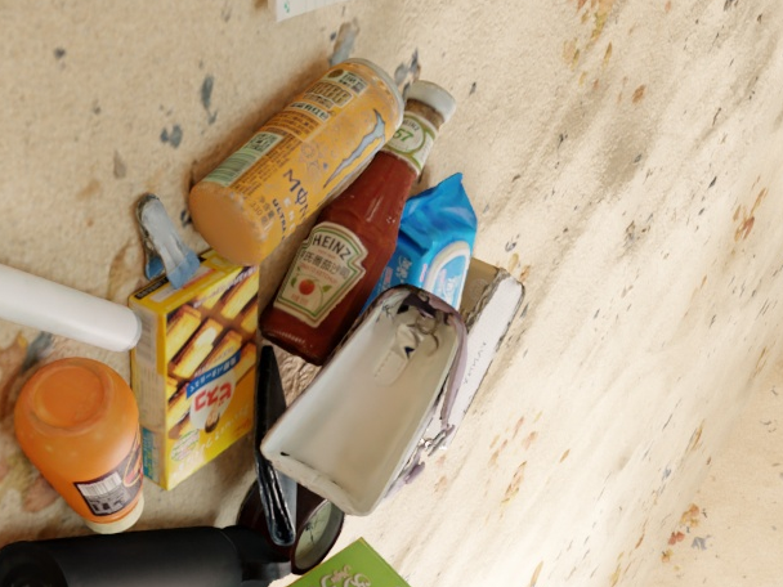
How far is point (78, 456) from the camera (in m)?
0.650
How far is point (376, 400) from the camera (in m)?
0.750
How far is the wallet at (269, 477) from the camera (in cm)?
84.7
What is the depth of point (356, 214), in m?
0.781
